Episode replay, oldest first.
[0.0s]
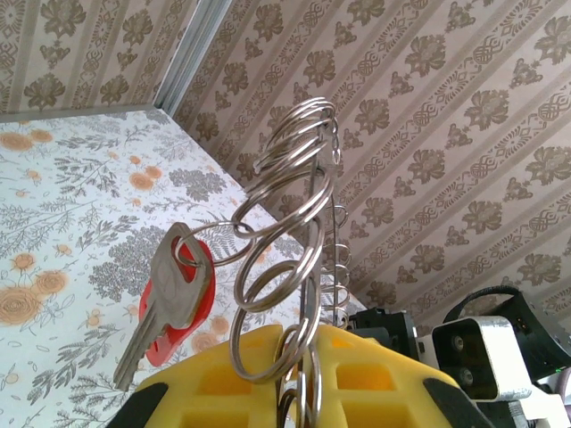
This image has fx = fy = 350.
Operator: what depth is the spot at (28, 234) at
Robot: Somewhere near 16.8 inches.
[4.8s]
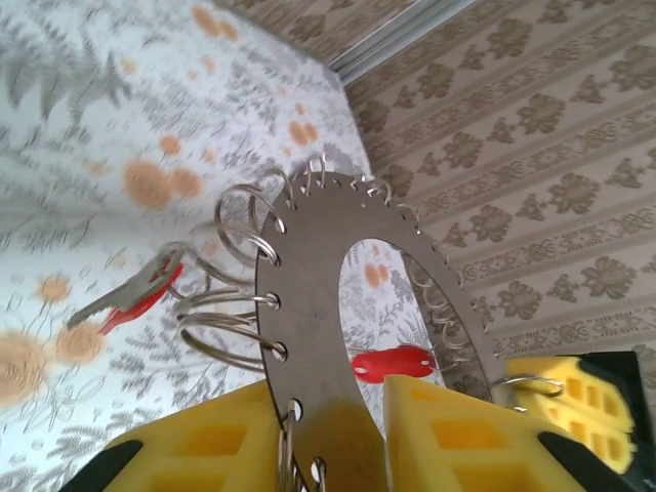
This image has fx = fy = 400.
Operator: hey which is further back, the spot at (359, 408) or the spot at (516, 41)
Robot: The spot at (516, 41), I'd say.
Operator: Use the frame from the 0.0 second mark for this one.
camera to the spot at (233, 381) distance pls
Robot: Maybe 2.9 inches.
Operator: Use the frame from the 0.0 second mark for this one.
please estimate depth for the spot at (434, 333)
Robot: About 8.4 inches from the camera.
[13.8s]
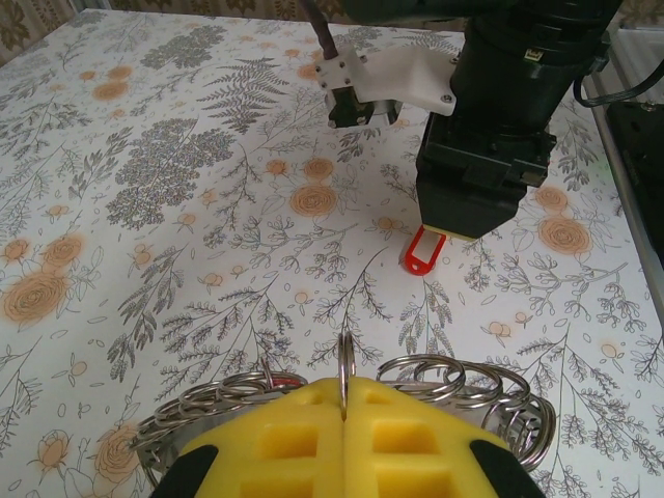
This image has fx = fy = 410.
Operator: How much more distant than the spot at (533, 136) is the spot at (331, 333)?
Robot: That's about 2.3 inches.
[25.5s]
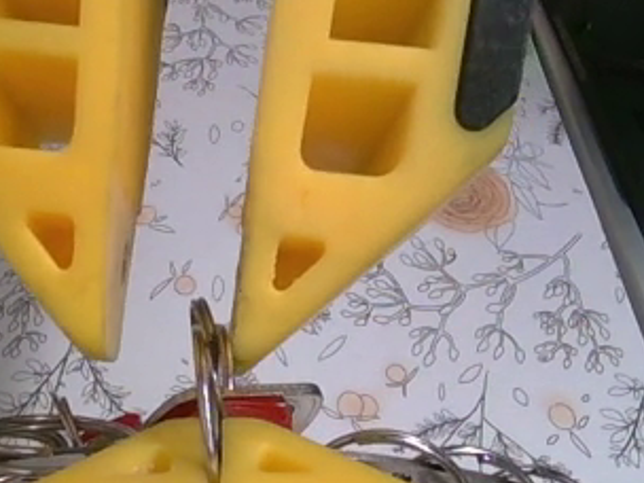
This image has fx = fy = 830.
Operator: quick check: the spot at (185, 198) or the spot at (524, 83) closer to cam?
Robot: Looks like the spot at (185, 198).
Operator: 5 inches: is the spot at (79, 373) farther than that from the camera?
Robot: Yes.
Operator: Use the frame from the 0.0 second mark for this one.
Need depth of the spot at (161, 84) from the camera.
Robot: About 31.6 inches.
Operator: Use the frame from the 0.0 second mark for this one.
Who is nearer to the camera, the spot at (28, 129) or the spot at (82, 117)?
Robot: The spot at (28, 129) is closest.
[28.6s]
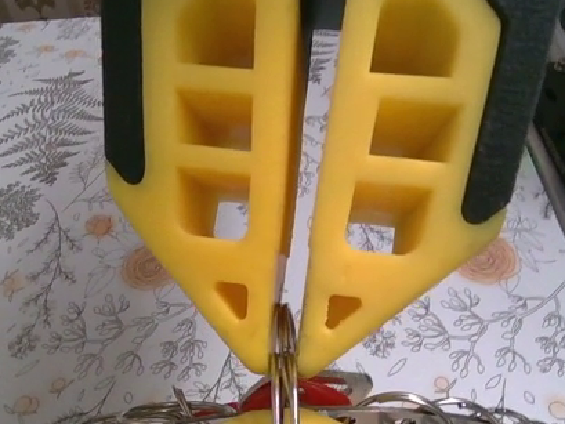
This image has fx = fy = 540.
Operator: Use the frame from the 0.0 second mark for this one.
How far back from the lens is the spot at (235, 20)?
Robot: 28.5 inches from the camera.
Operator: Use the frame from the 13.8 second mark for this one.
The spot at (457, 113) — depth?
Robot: Estimated at 8.4 inches.
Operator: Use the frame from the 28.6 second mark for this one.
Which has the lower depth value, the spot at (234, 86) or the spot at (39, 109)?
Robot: The spot at (234, 86), by the look of it.
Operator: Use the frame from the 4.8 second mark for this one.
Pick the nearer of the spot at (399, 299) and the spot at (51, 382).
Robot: Closer: the spot at (51, 382)
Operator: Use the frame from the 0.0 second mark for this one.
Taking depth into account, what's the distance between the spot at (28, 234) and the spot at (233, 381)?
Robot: I get 18.5 inches.
